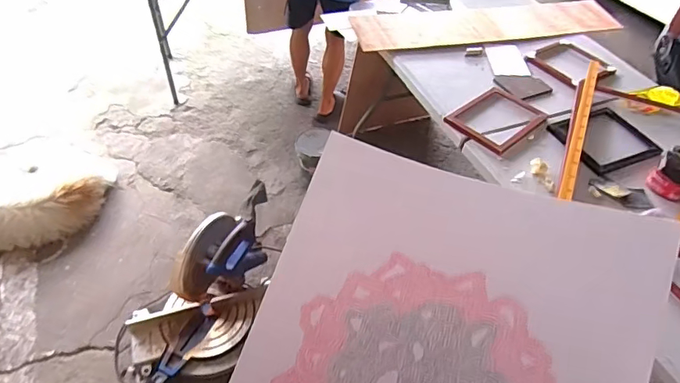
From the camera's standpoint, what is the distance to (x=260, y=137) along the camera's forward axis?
2.238 m

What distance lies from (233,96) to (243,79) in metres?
0.153

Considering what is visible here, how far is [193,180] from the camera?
2017mm

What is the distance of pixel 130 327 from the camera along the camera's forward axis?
4.941 feet

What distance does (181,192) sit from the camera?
1975mm

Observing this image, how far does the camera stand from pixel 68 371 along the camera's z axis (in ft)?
4.756

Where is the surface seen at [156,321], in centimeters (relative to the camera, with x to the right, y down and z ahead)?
(-58.5, 41.6, 150.4)

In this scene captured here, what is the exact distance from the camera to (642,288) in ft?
1.422

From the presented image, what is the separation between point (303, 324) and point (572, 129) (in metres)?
1.002

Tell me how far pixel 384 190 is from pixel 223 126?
187.0cm

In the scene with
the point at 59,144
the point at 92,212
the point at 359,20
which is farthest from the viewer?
the point at 59,144

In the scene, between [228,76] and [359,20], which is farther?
[228,76]

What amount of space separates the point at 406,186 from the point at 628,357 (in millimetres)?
270

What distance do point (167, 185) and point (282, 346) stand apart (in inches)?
65.24

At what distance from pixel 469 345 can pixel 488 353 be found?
20mm

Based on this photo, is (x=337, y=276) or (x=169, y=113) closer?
(x=337, y=276)

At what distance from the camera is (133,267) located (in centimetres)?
169.0

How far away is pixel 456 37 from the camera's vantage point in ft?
5.101

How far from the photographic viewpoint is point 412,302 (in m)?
0.517

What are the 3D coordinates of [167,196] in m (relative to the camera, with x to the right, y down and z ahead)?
(-0.715, 0.021, 1.953)

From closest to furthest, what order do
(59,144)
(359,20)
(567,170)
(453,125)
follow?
(567,170) < (453,125) < (359,20) < (59,144)

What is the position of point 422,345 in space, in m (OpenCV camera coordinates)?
(0.088, 0.165, 0.503)

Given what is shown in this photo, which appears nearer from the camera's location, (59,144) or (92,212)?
(92,212)
